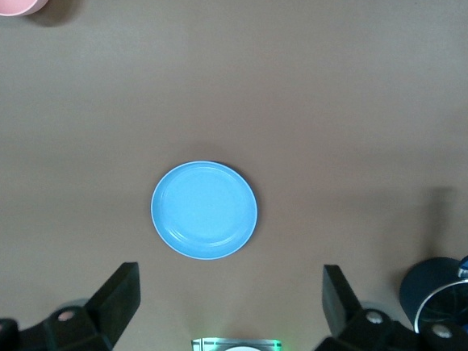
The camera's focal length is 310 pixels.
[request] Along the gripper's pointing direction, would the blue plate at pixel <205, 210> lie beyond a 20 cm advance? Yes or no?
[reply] yes
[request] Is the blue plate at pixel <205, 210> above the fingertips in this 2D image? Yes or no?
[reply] yes
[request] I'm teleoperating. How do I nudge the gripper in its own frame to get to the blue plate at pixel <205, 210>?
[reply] left by 8.0 cm, down by 9.0 cm, forward by 43.1 cm
